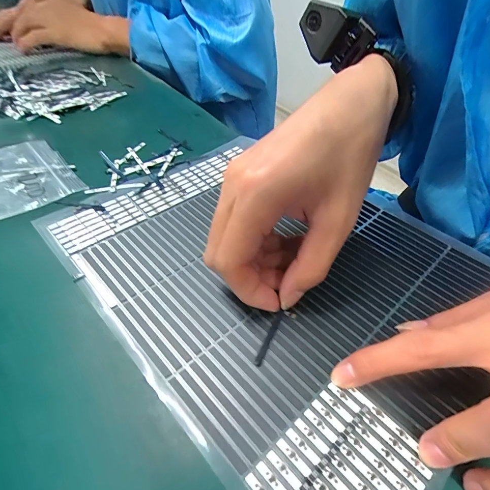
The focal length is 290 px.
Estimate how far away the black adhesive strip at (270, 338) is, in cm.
17.8
